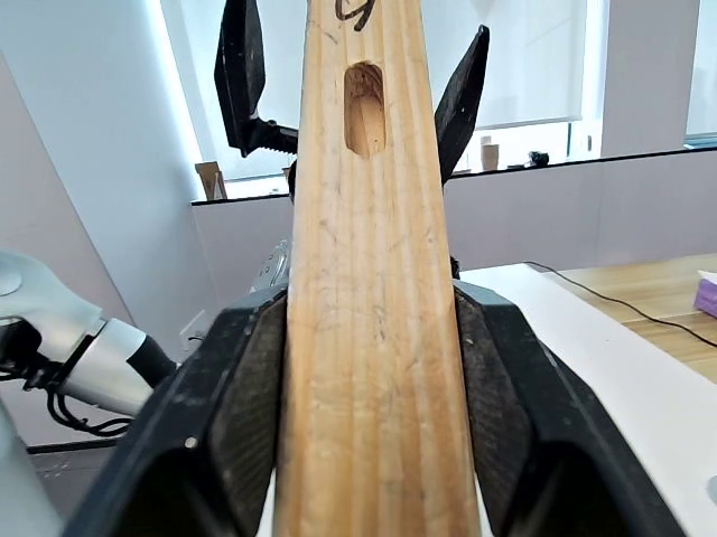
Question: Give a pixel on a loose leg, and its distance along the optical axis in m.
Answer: (x=365, y=281), 0.082 m

